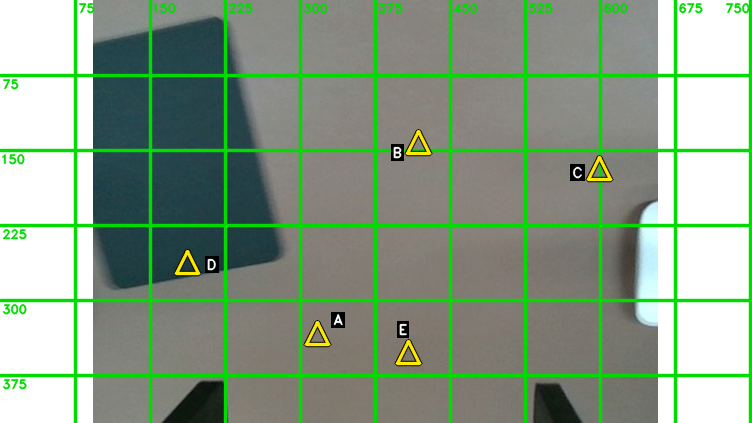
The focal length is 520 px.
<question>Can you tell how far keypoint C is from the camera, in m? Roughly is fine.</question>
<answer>Approximately 0.43 m</answer>
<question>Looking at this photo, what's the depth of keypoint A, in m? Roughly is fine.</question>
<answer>Approximately 0.47 m</answer>
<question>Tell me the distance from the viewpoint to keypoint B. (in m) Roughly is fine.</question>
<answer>Approximately 0.44 m</answer>
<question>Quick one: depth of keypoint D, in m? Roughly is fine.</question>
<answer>Approximately 0.47 m</answer>
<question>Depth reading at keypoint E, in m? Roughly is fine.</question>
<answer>Approximately 0.47 m</answer>
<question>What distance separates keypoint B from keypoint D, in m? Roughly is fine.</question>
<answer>Approximately 0.23 m</answer>
